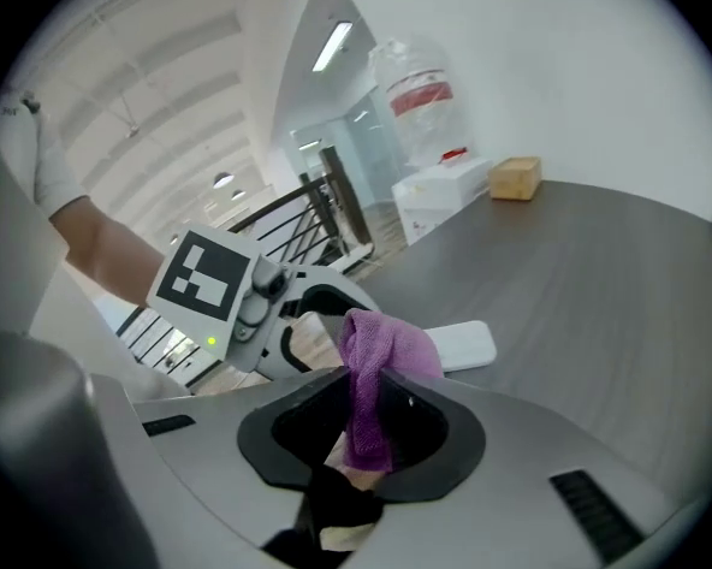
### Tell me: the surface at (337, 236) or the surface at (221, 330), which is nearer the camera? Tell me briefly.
It looks like the surface at (221, 330) is nearer.

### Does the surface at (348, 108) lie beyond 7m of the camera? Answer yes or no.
no

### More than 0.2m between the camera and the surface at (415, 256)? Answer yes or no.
yes

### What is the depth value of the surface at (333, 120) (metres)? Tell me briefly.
Maybe 3.26m.

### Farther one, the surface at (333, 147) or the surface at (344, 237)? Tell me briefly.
The surface at (344, 237) is the more distant one.

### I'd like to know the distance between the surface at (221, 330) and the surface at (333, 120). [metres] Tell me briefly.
It's about 4.94m.

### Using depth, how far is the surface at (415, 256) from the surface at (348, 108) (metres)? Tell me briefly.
Best guess: 4.53m.

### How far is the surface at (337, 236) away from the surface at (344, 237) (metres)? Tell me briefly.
I'd say 0.09m.

